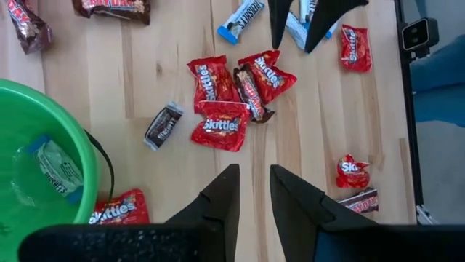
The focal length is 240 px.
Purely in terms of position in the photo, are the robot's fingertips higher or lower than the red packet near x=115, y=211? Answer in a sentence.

In the photo, the robot's fingertips appear higher than the red packet near x=115, y=211.

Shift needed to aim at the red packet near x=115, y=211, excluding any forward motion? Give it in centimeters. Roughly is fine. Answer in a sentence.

The gripper is lined up with the red packet near x=115, y=211 once it moves 16 cm left and 14 cm down.

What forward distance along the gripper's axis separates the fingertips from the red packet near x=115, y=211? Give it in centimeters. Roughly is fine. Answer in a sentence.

Projected onto the approach axis, the distance from the fingertips to the red packet near x=115, y=211 comes to 15 cm.

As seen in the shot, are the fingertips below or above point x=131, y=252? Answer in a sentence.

The fingertips appear above point x=131, y=252 in the shot.

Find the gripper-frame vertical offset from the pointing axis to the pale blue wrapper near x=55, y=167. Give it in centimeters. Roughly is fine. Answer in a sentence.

The up/down offset of the pale blue wrapper near x=55, y=167 from the tool axis, in the gripper's own frame, is 8 cm down.

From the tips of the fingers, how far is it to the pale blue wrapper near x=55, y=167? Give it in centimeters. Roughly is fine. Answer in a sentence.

Distance from the claw tips to the pale blue wrapper near x=55, y=167 is estimated at 28 cm.

